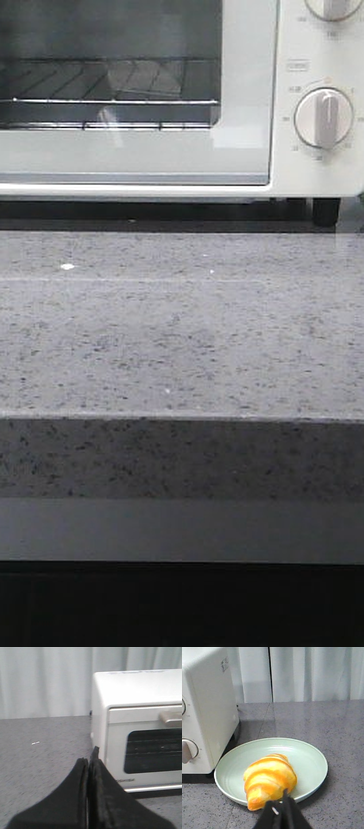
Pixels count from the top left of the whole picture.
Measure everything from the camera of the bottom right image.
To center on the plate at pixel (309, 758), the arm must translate right.
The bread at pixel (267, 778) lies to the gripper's left.
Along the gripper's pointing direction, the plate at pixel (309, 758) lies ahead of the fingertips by 32.8 cm.
